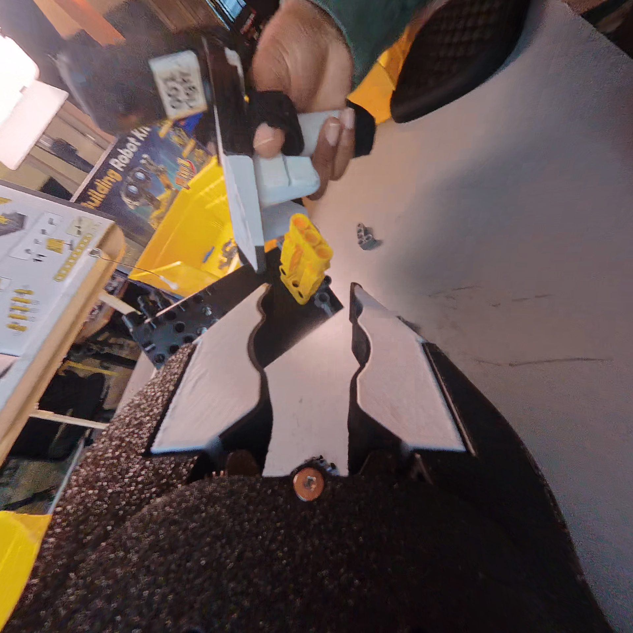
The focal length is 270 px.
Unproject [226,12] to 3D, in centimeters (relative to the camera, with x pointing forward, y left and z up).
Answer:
(378.7, 128.6, 433.7)

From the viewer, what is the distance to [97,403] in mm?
1804

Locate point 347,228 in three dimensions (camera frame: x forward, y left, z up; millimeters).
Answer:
(291, -34, 96)

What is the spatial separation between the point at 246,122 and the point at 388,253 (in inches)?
5.68

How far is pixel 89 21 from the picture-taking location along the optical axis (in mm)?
2744

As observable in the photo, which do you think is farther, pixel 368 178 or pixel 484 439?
pixel 368 178

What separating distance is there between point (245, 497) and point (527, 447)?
0.451ft

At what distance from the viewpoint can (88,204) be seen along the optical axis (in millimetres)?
447

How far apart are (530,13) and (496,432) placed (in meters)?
0.392

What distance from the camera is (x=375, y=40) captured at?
7.97 inches

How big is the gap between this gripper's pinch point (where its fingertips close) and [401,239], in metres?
0.121

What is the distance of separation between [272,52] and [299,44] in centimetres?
1.8

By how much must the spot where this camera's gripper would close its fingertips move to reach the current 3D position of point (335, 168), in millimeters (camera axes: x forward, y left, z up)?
(58, -15, 103)

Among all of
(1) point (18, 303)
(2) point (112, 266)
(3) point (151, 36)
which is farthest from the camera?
(2) point (112, 266)

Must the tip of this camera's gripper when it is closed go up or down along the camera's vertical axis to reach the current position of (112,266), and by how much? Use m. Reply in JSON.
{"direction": "up", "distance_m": 0.048}

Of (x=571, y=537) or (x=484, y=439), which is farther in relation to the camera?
(x=571, y=537)

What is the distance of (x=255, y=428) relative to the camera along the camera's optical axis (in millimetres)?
70

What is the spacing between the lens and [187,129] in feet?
1.927

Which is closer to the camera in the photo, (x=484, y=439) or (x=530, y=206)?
(x=484, y=439)

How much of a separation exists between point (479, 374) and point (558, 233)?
95 millimetres

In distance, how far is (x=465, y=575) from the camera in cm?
4.1

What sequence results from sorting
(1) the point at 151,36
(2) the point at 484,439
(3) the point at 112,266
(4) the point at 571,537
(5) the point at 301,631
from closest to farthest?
(5) the point at 301,631, (2) the point at 484,439, (4) the point at 571,537, (1) the point at 151,36, (3) the point at 112,266

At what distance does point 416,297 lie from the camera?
19.8 centimetres

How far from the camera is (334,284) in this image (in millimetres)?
266

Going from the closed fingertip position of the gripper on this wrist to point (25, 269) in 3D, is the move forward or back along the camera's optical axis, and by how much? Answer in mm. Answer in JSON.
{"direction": "forward", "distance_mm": 125}

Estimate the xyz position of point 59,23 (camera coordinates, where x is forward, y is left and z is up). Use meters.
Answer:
(2.681, 2.598, 2.957)

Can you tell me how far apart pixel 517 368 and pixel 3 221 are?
0.492m
